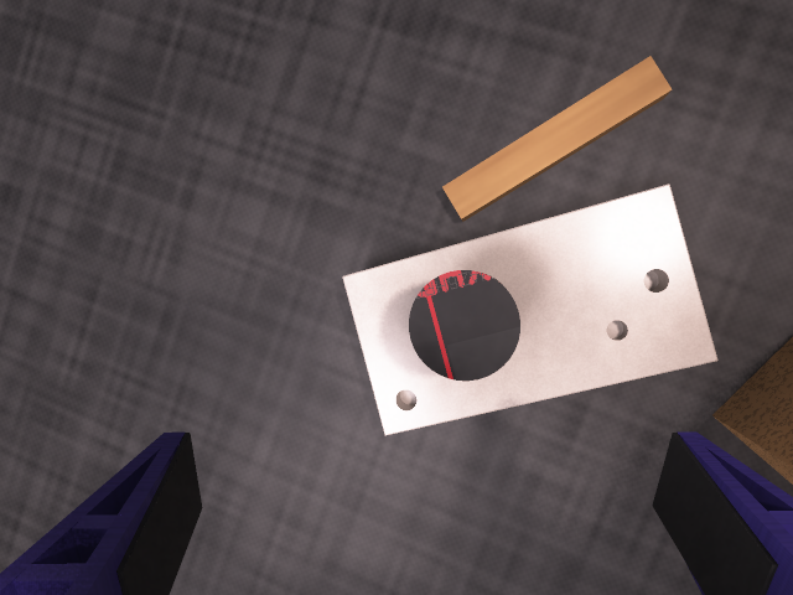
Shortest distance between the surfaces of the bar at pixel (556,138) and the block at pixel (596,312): 0.9cm
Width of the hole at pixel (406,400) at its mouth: 0.7cm
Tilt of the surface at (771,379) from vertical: 0°
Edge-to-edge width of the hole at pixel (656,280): 0.8cm
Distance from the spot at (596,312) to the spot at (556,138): 6.4cm
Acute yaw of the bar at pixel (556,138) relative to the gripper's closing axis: 31°
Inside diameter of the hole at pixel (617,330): 0.7cm
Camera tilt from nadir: 10°
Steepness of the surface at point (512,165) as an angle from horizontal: 0°
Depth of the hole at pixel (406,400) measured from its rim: 0.9cm
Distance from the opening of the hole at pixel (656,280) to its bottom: 1.1cm
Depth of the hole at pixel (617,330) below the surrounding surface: 0.7cm
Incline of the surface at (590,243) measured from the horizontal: 0°
